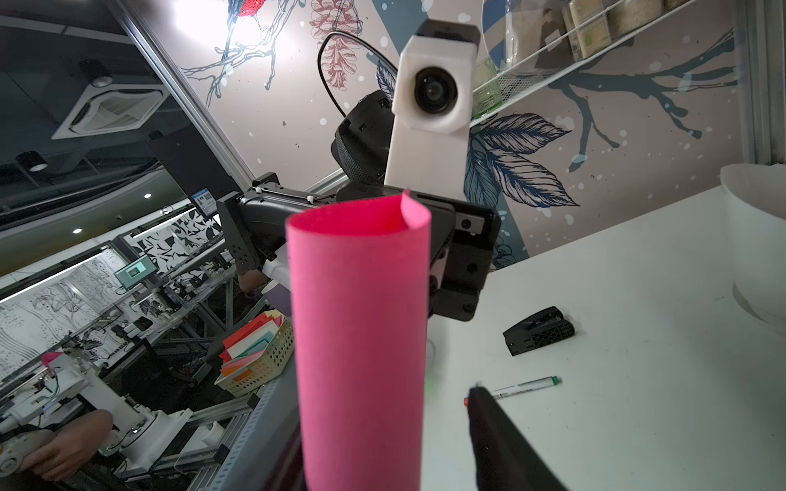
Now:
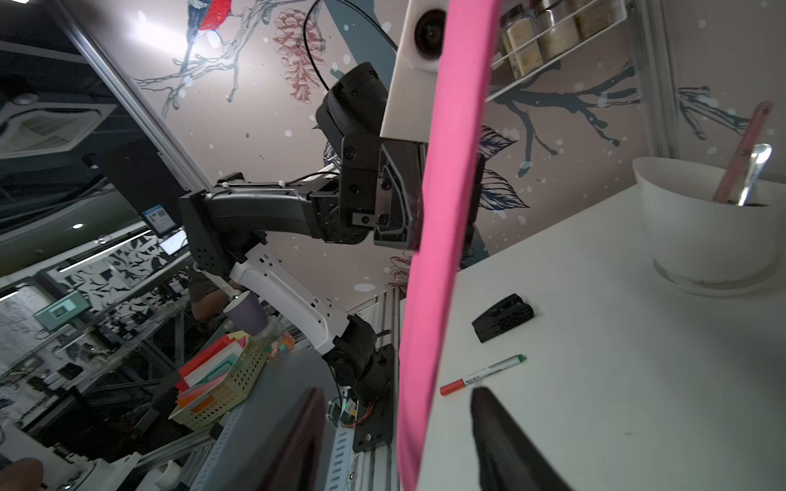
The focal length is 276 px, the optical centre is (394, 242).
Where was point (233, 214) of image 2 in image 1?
[262, 215]
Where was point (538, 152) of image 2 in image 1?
[596, 144]
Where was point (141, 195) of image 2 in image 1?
[190, 179]
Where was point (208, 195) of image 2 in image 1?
[242, 200]
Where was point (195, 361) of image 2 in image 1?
[237, 334]
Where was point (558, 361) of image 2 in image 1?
[598, 390]
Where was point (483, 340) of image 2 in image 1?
[514, 353]
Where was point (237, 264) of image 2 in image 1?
[267, 261]
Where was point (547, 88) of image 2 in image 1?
[615, 69]
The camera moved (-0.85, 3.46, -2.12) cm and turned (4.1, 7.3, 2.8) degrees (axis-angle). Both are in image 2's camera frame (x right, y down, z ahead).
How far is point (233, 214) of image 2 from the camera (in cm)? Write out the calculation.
Same point in image 1: (262, 215)
Lens distortion: small
With the camera's turn undone = (262, 215) rotated by (-4.1, -7.3, -2.8) degrees = (216, 241)
Parallax in y = 241 - 214 = 27 px
Pixels from centre = 241 - 242 = -1 px
Depth = (focal length · move down - pixels from centre · move ahead) / parallax = (276 · 3.46 - (-1) · (-2.12)) / 27 = (954.96 - 2.12) / 27 = 952.84 / 27 = 35.3 cm
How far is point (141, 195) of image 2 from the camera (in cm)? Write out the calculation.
Same point in image 1: (190, 179)
Lens distortion: small
With the camera's turn undone = (190, 179) rotated by (-4.1, -7.3, -2.8) degrees = (130, 205)
Parallax in x = 130 - 141 = -11 px
Pixels from centre = 130 - 394 = -264 px
Depth = (focal length · move right - pixels from centre · move ahead) / parallax = (276 · (-0.85) - (-264) · (-2.12)) / (-11) = (-234.6 - 559.68) / (-11) = -794.28 / (-11) = 72.2 cm
